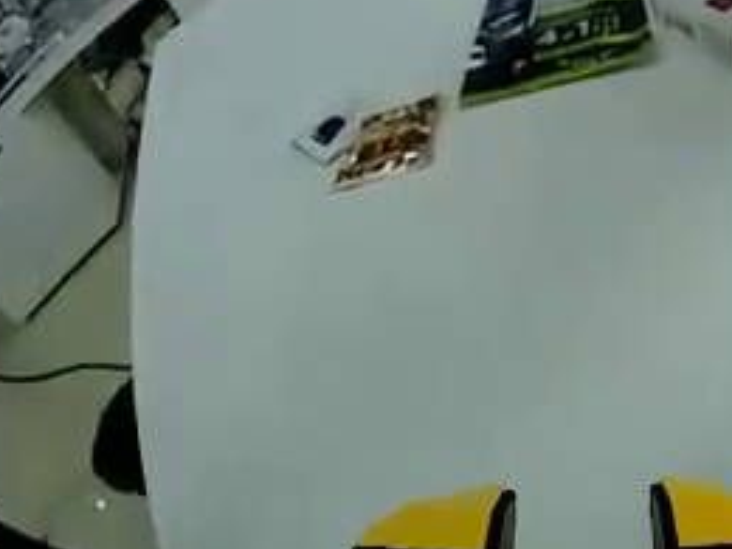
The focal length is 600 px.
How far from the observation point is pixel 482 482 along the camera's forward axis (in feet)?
0.629

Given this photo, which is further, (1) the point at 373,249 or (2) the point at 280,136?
(2) the point at 280,136

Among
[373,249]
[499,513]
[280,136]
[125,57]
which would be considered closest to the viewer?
[499,513]

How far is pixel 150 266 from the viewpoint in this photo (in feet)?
1.406

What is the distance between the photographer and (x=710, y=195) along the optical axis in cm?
20.2

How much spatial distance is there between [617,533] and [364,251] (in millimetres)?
183

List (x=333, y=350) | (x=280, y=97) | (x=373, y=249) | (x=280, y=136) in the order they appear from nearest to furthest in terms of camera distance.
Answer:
1. (x=333, y=350)
2. (x=373, y=249)
3. (x=280, y=136)
4. (x=280, y=97)

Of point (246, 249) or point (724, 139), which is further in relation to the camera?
point (246, 249)

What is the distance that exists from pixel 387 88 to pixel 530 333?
0.776ft

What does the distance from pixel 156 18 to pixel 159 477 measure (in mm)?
3713

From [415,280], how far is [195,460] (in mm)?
143

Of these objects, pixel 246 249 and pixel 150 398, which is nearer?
pixel 150 398

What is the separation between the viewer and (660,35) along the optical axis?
0.905 feet

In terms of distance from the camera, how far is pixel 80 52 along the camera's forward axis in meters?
2.158

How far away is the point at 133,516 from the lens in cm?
145.3

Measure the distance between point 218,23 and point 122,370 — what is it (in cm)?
139.2

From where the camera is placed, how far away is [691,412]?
16.3cm

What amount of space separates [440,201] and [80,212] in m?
2.651

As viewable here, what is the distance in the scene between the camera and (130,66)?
3483 millimetres

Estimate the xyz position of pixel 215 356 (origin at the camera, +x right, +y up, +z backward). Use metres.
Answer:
(-0.084, -0.044, -0.317)

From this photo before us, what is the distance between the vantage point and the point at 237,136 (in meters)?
0.483

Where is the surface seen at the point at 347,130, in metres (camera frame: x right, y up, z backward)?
(-0.014, 0.092, -0.383)

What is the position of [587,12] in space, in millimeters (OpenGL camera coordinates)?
(128, 162, -321)
